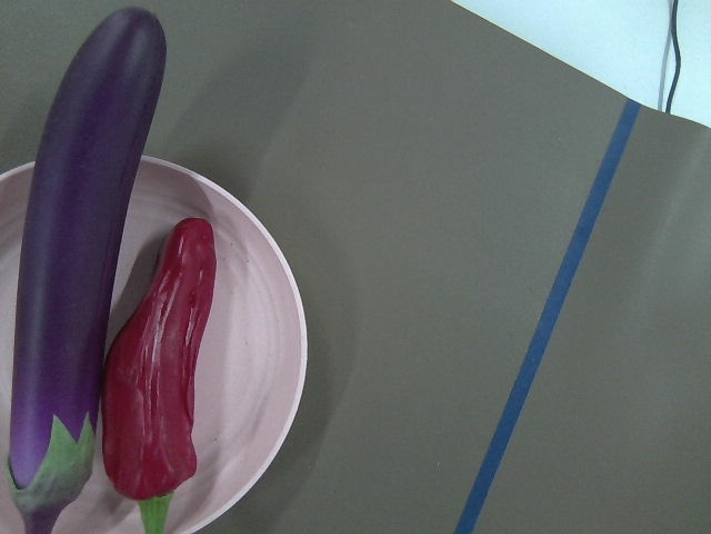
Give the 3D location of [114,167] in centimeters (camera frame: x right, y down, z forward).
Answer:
(-10.7, -4.5, 22.8)

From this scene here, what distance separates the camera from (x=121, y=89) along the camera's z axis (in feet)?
0.733

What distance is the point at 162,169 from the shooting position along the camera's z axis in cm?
26.3

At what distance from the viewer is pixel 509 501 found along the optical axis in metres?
0.304

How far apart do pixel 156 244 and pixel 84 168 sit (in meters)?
0.069

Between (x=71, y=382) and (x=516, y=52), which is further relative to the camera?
(x=516, y=52)

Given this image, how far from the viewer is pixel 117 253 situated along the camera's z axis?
243mm

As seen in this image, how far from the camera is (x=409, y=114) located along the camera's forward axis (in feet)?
1.018

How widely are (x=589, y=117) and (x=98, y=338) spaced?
0.308 m

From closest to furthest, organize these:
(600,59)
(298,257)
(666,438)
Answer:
(298,257) < (666,438) < (600,59)

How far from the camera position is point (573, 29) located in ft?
1.109

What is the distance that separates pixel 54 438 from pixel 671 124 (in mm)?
390

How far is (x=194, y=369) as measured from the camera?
25.8 cm

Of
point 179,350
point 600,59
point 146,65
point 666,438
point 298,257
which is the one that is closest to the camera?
point 146,65

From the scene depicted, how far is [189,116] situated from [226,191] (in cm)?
6.2

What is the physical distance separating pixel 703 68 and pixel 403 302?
0.297 meters

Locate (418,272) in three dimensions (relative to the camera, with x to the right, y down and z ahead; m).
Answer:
(0.037, 0.002, 0.305)

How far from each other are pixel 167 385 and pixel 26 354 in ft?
0.201

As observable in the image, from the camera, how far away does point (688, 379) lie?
1.059 feet

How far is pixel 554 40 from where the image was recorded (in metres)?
0.332

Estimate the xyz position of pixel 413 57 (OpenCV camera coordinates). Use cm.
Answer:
(3.5, -12.8, 31.3)

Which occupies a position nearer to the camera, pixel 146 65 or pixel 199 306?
pixel 146 65

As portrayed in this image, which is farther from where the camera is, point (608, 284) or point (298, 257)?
point (608, 284)
